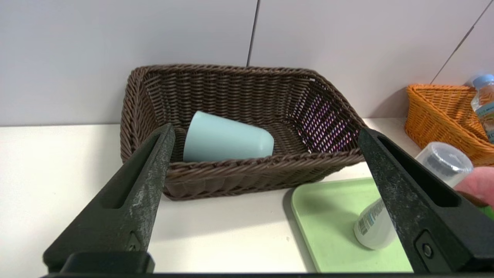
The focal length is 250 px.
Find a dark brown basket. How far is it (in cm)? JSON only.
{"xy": [239, 77], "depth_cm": 38.1}
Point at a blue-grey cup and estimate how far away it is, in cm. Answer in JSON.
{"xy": [227, 137], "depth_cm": 29.7}
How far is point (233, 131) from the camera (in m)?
0.302
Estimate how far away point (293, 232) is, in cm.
30.7
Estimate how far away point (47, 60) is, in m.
0.316
